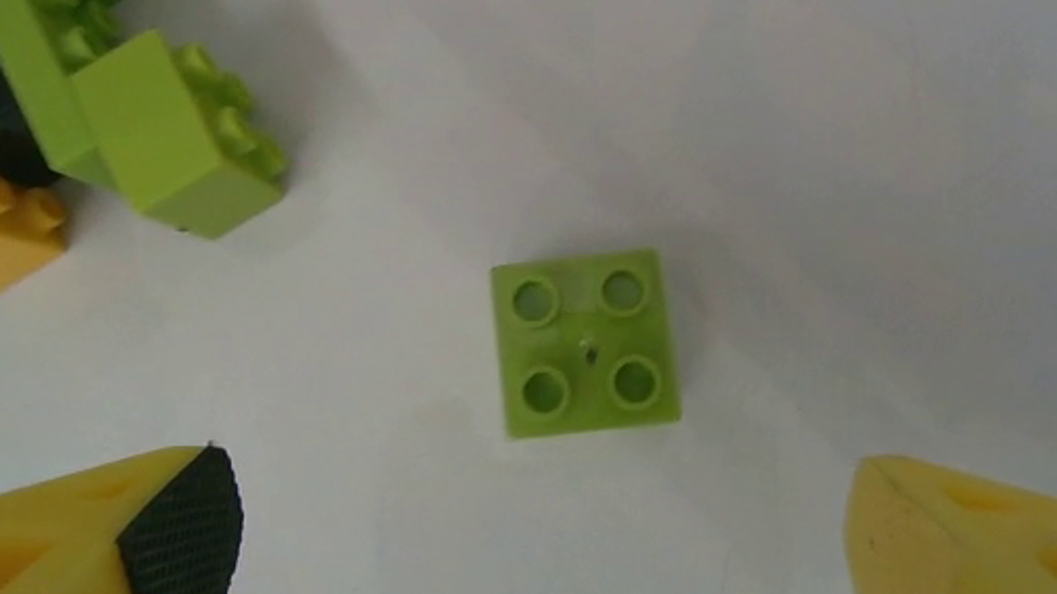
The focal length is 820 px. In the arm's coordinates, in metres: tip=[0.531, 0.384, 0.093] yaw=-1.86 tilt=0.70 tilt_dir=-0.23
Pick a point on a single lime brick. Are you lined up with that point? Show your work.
Single lime brick: at (584, 342)
Spot straight below the gripper: (554, 447)
Gap right in the image ≈ 0.006 m
Gap up in the image ≈ 0.018 m
Image right, in the arm's axes = (cos(yaw), sin(yaw)) = (cos(-1.86), sin(-1.86)) = (-0.285, -0.958)
Image up, in the arm's axes = (-sin(yaw), cos(yaw)) = (0.958, -0.285)
Move = gap right × image right + gap up × image up = 0.006 × (-0.285, -0.958) + 0.018 × (0.958, -0.285) = (0.016, -0.011) m
Goal = tip + move = (0.531, 0.384) + (0.016, -0.011) = (0.547, 0.373) m
Distance to move = √(0.016² + (-0.011)²) = 0.019 m
Lined up (within 0.02 m)? 0.019 < 0.02, so yes
